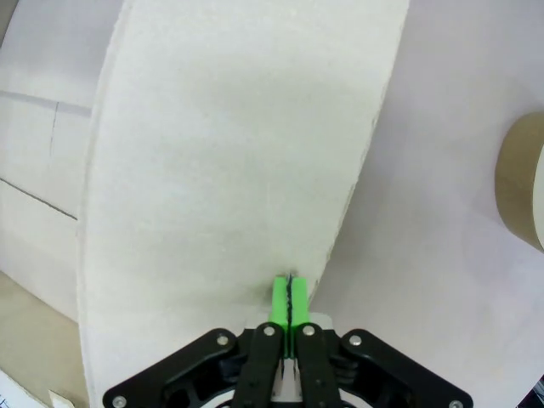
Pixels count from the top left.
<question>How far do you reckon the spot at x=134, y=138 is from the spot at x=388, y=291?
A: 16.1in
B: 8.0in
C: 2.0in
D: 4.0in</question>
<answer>B</answer>
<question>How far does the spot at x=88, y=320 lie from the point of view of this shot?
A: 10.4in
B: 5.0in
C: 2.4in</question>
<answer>B</answer>
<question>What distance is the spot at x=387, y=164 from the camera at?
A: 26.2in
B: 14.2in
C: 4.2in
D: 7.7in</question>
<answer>D</answer>
